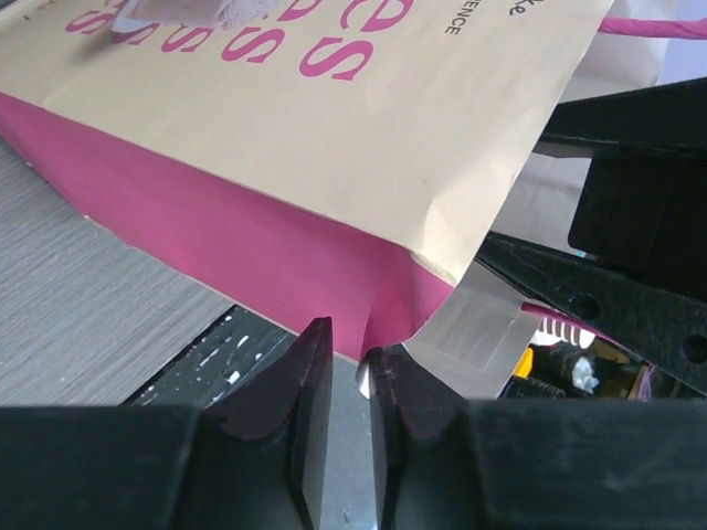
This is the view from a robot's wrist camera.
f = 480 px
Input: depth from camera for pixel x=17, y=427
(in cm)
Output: 3.2
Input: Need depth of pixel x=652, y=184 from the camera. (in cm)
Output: 16.1
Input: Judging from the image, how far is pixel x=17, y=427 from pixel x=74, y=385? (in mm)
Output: 344
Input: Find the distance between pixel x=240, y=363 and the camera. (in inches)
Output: 16.9
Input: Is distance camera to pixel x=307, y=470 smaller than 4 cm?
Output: No
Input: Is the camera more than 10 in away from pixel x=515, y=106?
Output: No
